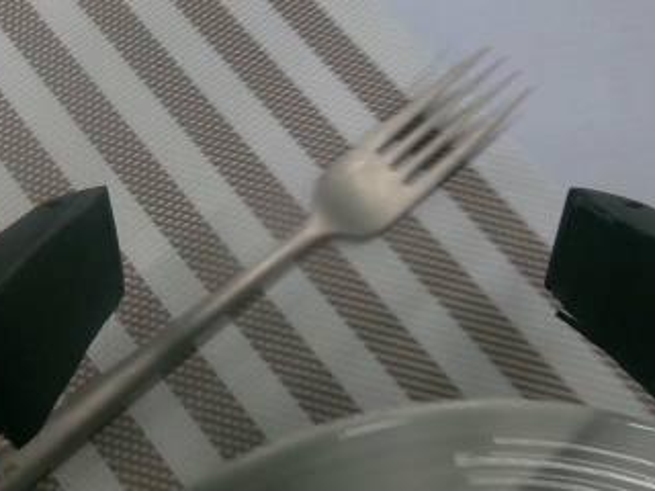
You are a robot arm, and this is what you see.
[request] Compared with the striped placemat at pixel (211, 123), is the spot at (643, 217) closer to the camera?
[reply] yes
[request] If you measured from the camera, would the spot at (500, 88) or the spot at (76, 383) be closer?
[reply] Between the spot at (76, 383) and the spot at (500, 88), the nearer to the camera turns out to be the spot at (76, 383).
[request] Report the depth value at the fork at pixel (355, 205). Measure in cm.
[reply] The z-distance from the camera to the fork at pixel (355, 205) is 12.3 centimetres.
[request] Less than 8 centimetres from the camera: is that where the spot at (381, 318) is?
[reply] no
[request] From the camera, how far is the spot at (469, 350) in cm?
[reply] From where the picture was taken, the spot at (469, 350) is about 11.8 centimetres away.
